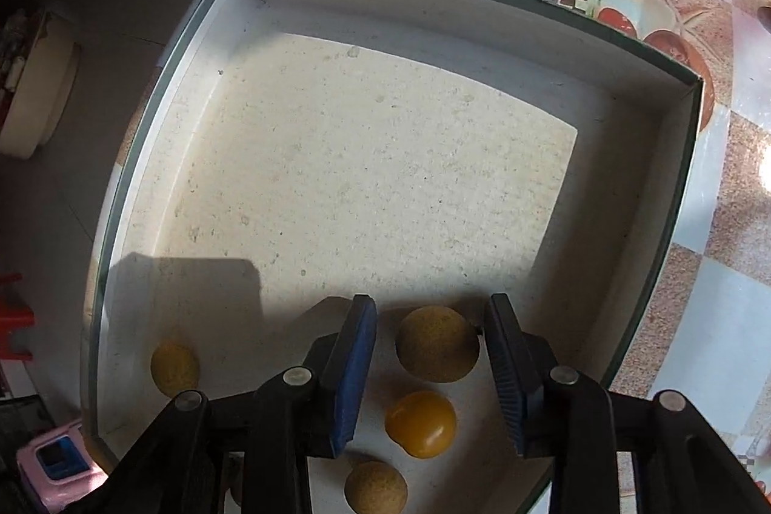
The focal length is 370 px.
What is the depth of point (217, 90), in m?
0.165
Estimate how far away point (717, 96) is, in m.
0.121
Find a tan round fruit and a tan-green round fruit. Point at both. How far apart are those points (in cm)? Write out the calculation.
Tan round fruit: at (173, 363), depth ≈ 13.0 cm
Tan-green round fruit: at (439, 347), depth ≈ 11.0 cm
Offset in the image plane ≈ 12.2 cm
Depth offset = 13.0 − 11.0 = 2.0 cm
Total distance = √(offset in the image plane² + depth offset²) = √(12.2² + 2.0²) = 12.4 cm
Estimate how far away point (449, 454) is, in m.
0.125
